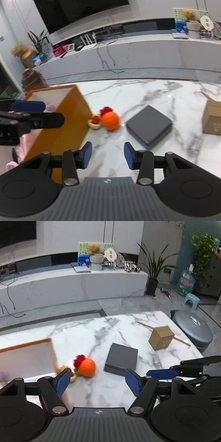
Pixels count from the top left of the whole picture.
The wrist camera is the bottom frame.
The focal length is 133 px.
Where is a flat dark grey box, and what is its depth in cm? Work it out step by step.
Position in the image: (122, 359)
Opposite edges: (107, 356), (136, 364)
Apparent size = sqrt((136 - 107)**2 + (364 - 356)**2) = 30 px
Physical size ~ 7.3 cm
Distance = focal length * physical size / apparent size = 133 * 7.3 / 30 = 32.4 cm
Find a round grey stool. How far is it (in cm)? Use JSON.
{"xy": [193, 331], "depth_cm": 48.1}
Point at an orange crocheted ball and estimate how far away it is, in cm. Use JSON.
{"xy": [87, 367], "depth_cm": 28.8}
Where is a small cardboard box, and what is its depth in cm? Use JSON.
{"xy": [162, 338], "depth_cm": 34.6}
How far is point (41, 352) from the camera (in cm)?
24.5
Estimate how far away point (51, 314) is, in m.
1.155
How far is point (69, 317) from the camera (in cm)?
114.0
